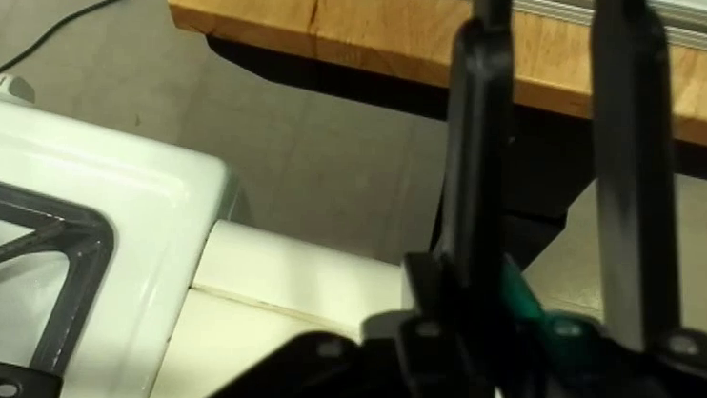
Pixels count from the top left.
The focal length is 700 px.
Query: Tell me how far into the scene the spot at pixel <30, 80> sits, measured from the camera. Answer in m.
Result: 1.494 metres
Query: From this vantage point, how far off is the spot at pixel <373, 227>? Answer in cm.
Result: 140.0 centimetres
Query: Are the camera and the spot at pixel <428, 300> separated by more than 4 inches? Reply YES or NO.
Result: YES
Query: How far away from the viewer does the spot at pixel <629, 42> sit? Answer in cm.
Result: 13.8 centimetres
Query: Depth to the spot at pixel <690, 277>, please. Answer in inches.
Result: 54.8 inches
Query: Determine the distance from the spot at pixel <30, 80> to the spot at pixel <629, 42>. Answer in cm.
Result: 156.5 centimetres
